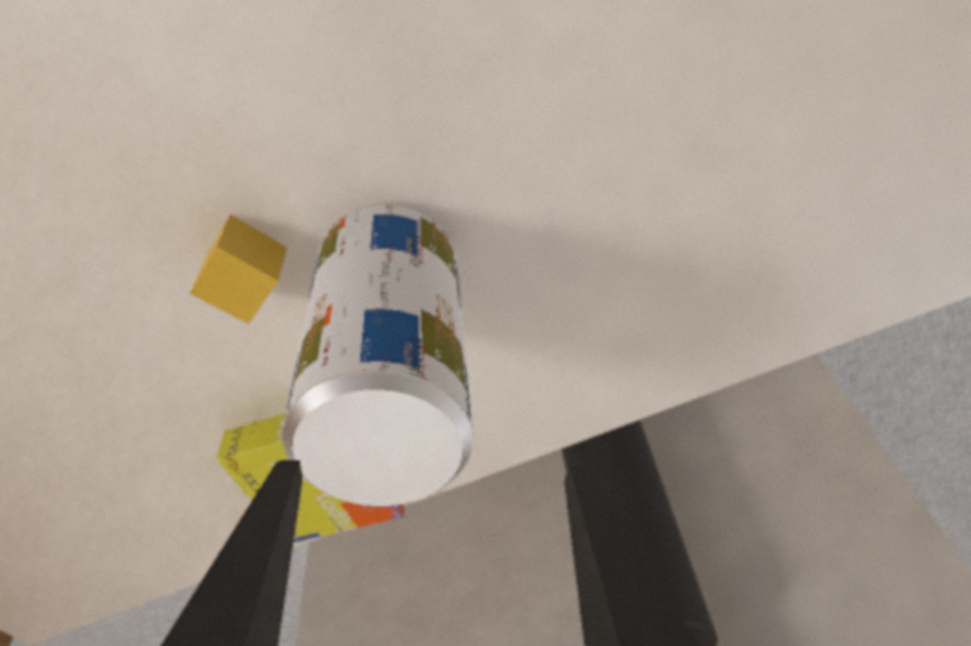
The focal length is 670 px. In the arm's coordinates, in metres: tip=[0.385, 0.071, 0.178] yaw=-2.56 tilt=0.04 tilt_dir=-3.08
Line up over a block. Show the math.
Block: at (239, 270)
Where the gripper would land: (423, 146)
Offset right in the image ≈ -0.079 m
Offset up in the image ≈ -0.042 m
Image right, in the arm's axes = (cos(yaw), sin(yaw)) = (cos(-2.56), sin(-2.56)) = (-0.836, -0.549)
Image up, in the arm's axes = (-sin(yaw), cos(yaw)) = (0.549, -0.836)
Move = offset right · image right + offset up · image up = -0.079 · (-0.836, -0.549) + (-0.042) · (0.549, -0.836) = (0.043, 0.078) m
Target = tip + move = (0.385, 0.071) + (0.043, 0.078) = (0.428, 0.149) m
Distance to move = √(0.043² + 0.078²) = 0.089 m
Lined up already (within 0.02 m)? 0.089 ≥ 0.02, so no
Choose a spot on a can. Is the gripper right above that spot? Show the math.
Can: at (381, 362)
Where the gripper would land: (423, 146)
Offset right in the image ≈ -0.015 m
Offset up in the image ≈ -0.024 m
Image right, in the arm's axes = (cos(yaw), sin(yaw)) = (cos(-2.56), sin(-2.56)) = (-0.836, -0.549)
Image up, in the arm's axes = (-sin(yaw), cos(yaw)) = (0.549, -0.836)
Move = offset right · image right + offset up · image up = -0.015 · (-0.836, -0.549) + (-0.024) · (0.549, -0.836) = (-0.001, 0.028) m
Target = tip + move = (0.385, 0.071) + (-0.001, 0.028) = (0.384, 0.099) m
Distance to move = √((-0.001)² + 0.028²) = 0.028 m
Lined up (within 0.02 m)? 0.028 ≥ 0.02, so no
